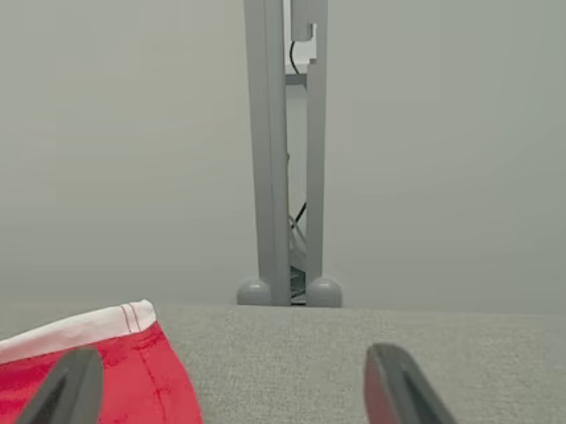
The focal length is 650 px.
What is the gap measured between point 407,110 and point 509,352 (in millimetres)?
325

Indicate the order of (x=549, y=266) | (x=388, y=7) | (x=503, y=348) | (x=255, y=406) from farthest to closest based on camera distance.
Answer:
1. (x=549, y=266)
2. (x=388, y=7)
3. (x=503, y=348)
4. (x=255, y=406)

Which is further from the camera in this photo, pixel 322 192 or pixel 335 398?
pixel 322 192

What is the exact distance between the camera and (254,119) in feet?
2.132

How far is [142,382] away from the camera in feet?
1.010

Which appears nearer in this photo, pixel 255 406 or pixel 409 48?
pixel 255 406

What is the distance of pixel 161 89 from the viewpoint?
2.103ft

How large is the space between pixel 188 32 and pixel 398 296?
344mm

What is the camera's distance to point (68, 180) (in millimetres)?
678

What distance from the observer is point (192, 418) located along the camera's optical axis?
0.276 metres

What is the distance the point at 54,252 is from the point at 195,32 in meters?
0.283

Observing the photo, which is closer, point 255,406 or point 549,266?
point 255,406

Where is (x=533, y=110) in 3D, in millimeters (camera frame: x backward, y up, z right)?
(-627, 88, 223)

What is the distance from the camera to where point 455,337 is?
0.379 meters

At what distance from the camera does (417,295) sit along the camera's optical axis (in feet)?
2.325

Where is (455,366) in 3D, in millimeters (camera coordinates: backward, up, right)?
(-345, -82, 91)

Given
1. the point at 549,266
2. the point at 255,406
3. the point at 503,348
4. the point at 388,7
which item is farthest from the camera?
the point at 549,266

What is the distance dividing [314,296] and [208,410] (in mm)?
417

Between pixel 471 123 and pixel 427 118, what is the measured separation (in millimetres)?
40

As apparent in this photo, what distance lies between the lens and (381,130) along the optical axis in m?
0.648

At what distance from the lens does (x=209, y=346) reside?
366mm

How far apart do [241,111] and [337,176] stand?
0.115 meters

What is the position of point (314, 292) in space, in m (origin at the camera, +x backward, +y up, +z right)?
(-0.713, -0.089, 0.033)
